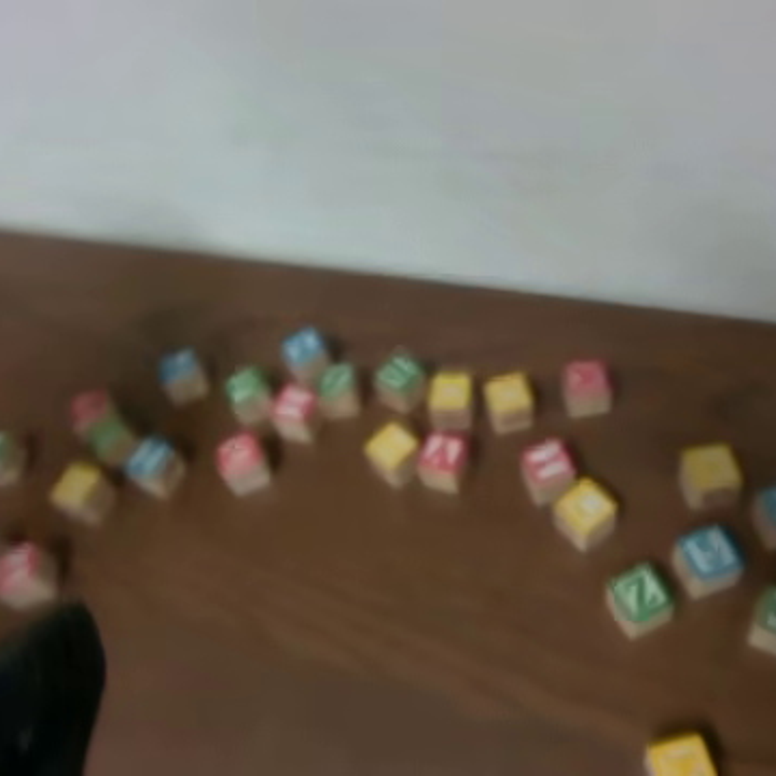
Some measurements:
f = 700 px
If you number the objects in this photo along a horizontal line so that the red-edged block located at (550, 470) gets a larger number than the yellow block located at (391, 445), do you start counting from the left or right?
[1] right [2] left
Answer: [2] left
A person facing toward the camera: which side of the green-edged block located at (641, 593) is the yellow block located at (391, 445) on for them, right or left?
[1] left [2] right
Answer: [2] right
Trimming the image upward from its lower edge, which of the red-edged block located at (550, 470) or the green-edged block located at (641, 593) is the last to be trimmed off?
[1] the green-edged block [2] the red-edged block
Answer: [2] the red-edged block
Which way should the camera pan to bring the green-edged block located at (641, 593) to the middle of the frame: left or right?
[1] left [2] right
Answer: [2] right
